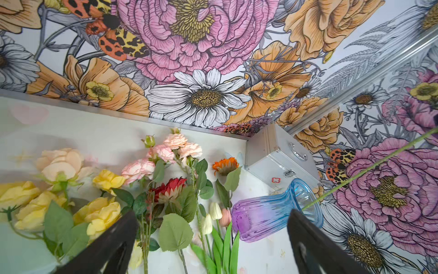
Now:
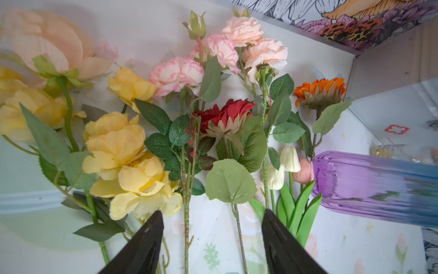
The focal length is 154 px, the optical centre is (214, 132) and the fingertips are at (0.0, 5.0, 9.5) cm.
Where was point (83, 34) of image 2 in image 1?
[81, 154]
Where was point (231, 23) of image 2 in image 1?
[169, 138]
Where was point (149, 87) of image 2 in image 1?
[122, 179]
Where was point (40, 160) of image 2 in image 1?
[45, 240]
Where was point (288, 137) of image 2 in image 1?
[208, 195]
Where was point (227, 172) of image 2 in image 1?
[172, 223]
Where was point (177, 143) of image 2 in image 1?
[138, 212]
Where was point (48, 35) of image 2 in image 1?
[67, 160]
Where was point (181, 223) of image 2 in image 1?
out of view
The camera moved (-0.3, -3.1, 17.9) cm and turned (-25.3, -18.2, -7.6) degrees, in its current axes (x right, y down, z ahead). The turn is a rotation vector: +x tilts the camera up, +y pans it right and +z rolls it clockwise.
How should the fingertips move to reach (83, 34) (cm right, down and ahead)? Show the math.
In image 1: (81, 154)
Lens distortion: small
Without the rotation = (81, 154) rotated by (25.3, 18.2, 7.6) degrees = (148, 74)
Shift in x = 148 - 83 = 65 px
Pixels from centre = 148 - 214 = -66 px
Depth = (focal length * move right - pixels from centre * move ahead) / shift = (154 * (-0.3) - (-66) * 17.9) / 65 = (-46.2 - (-1181.4)) / 65 = 1135.2 / 65 = 17.5 cm
Right of the camera: about -15.0 cm
Down from the camera: about -10.6 cm
Offset = (right, down, depth) - fingertips = (-15.0, -10.6, 17.5) - (0.0, 5.0, 9.5) = (-15.0, -15.6, 8.0) cm
Between the fingers? no
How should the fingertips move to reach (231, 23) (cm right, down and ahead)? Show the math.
In image 1: (169, 138)
Lens distortion: small, but non-square pixels can throw off triangulation
Depth by eye: about 22.8 cm
Right of the camera: about 2.6 cm
Down from the camera: about -15.2 cm
Offset = (right, down, depth) - fingertips = (2.6, -15.2, 22.8) - (0.0, 5.0, 9.5) = (2.6, -20.2, 13.3) cm
Between the fingers? no
